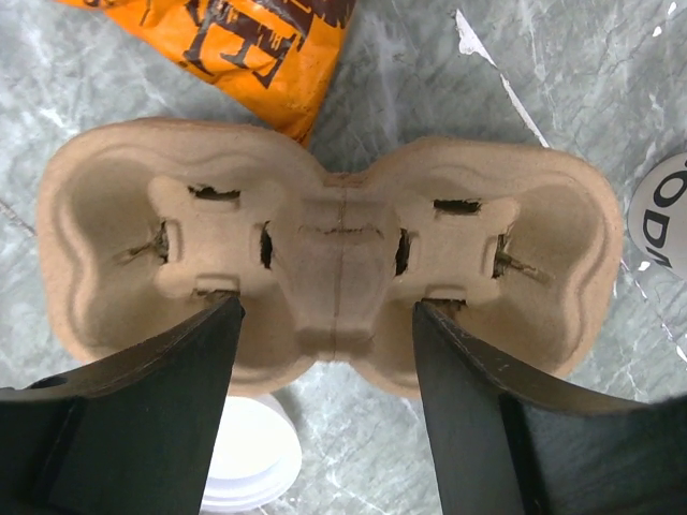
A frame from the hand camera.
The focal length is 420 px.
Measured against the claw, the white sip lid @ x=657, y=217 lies right.
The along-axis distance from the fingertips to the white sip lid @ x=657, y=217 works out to 6.6 cm.
